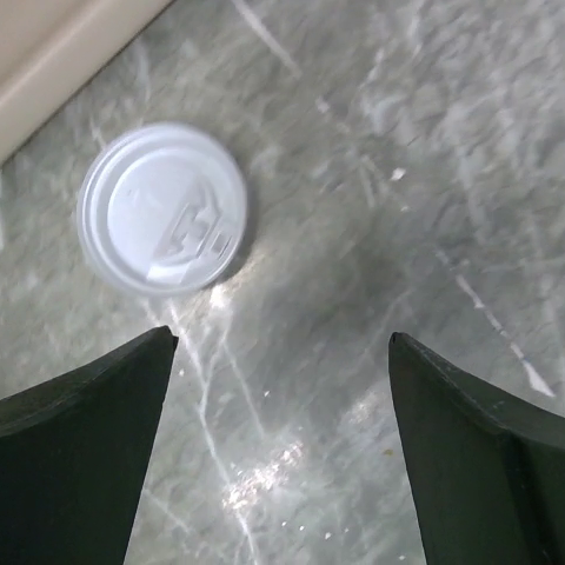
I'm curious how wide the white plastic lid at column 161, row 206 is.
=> It's about 9.4 centimeters across.
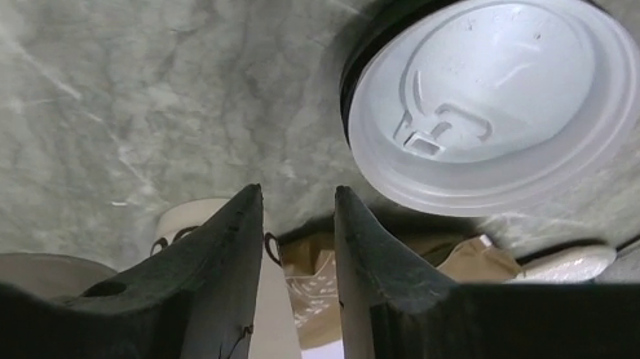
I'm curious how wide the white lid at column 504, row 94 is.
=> It's about 9.1 centimeters across.
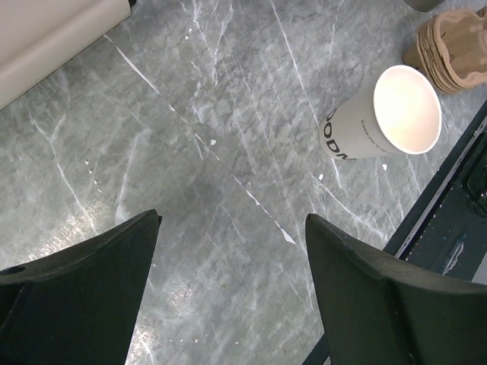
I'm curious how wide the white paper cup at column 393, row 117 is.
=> It's about 7.5 centimeters across.
